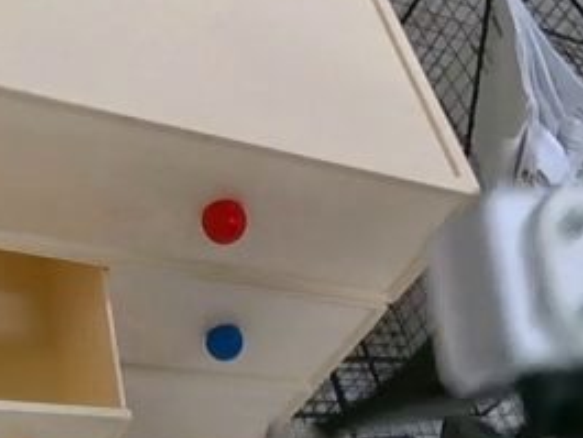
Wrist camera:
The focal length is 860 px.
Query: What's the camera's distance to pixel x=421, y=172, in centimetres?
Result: approx. 39 centimetres
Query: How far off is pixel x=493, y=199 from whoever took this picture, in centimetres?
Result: approx. 18 centimetres
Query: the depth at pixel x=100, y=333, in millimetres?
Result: approx. 364 millimetres
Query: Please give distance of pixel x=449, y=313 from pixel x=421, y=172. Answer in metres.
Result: approx. 0.20 metres
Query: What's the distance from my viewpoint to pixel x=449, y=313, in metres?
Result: approx. 0.19 metres
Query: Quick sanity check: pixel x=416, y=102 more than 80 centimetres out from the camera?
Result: no
